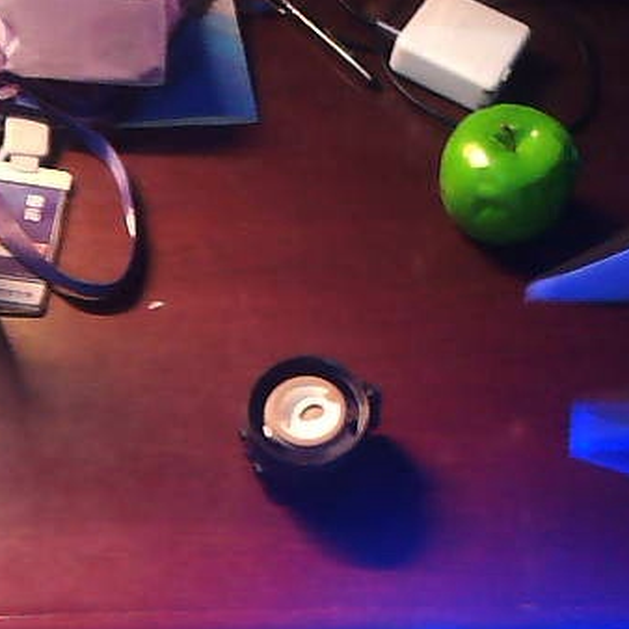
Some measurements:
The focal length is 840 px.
Input: If each object's y is its pixel distance from the top edge of the image, which is farther from zero, the white charger or the apple?
Output: The apple.
Input: Suppose a haze effect is added that grows stronger toward the bottom of the picture; which of the white charger or the apple looks hazier?
Output: The apple.
Input: Which side should I shove the apple from, left or right, so it slides out of the frame across the more distant side edge?
Output: Right.
Input: If the hand sits mid-frame, which side of it, left or right, has more room to spare because of the apple?
Output: Left.
